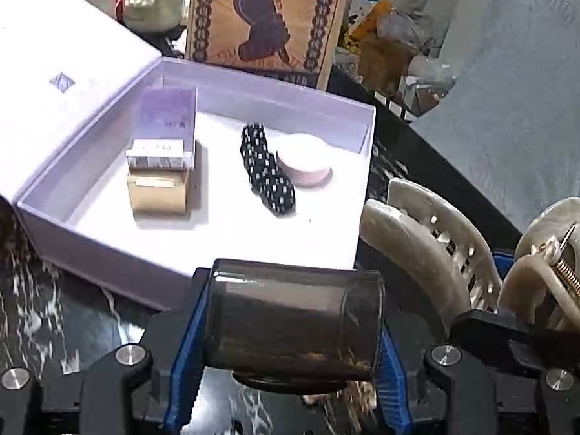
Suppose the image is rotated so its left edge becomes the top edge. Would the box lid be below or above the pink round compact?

above

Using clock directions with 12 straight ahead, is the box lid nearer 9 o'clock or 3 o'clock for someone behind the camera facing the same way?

9 o'clock

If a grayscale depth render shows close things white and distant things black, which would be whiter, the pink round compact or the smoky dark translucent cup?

the smoky dark translucent cup

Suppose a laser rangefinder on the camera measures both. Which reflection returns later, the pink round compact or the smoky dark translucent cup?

the pink round compact

